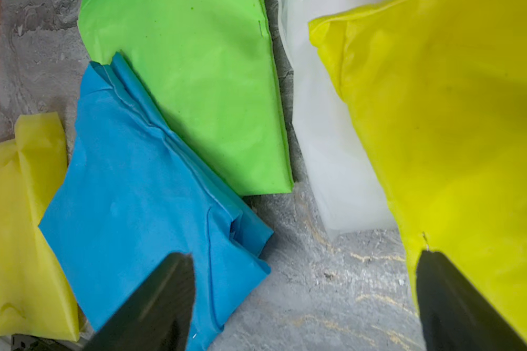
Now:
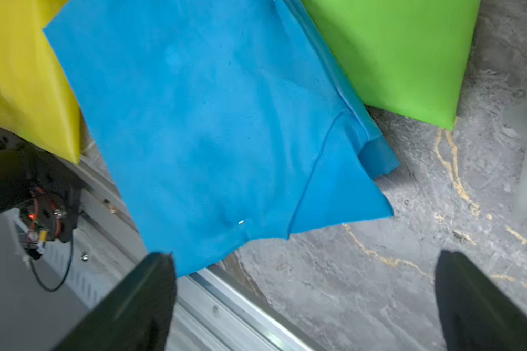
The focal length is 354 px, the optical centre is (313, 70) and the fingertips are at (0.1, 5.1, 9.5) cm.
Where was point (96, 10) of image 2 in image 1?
[71, 195]
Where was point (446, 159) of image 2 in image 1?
[303, 217]
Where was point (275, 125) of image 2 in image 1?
[181, 235]
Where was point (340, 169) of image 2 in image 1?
[222, 250]
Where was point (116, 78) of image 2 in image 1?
[86, 243]
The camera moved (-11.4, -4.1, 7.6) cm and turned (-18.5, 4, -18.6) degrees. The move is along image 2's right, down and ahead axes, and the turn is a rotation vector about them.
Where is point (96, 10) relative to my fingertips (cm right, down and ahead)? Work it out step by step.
Match in image 1: (71, 195)
Lens distortion: small
With the camera's turn undone = (71, 195) rotated by (18.5, -4, 18.6) degrees = (30, -7)
Parallax in x = 30 - 96 = -66 px
Pixels from centre = 30 - 313 = -283 px
Depth = (focal length * move right - pixels from centre * move ahead) / parallax = (354 * (-11.4) - (-283) * 7.6) / (-66) = (-4035.6 - (-2150.8)) / (-66) = -1884.8 / (-66) = 28.6 cm
Right of the camera: about -17.5 cm
Down from the camera: about -4.5 cm
From the fingertips = (right, down, depth) - fingertips = (-17.5, -4.5, 28.6) - (0.1, 5.1, 9.5) = (-17.6, -9.6, 19.1) cm
Between the fingers? no
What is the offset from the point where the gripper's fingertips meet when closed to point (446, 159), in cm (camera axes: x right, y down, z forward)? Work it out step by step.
Match in image 1: (303, 217)
Lens distortion: small
With the camera's turn undone = (303, 217) rotated by (18.5, -4, 18.6) degrees = (254, 84)
Parallax in x = 254 - 446 = -192 px
Pixels from centre = 254 - 313 = -59 px
Depth = (focal length * move right - pixels from centre * move ahead) / parallax = (354 * (-11.4) - (-59) * 7.6) / (-192) = (-4035.6 - (-448.4)) / (-192) = -3587.2 / (-192) = 18.7 cm
Right of the camera: about 7.0 cm
Down from the camera: about 4.4 cm
From the fingertips = (right, down, depth) - fingertips = (7.0, 4.4, 18.7) - (0.1, 5.1, 9.5) = (6.9, -0.7, 9.2) cm
Between the fingers? no
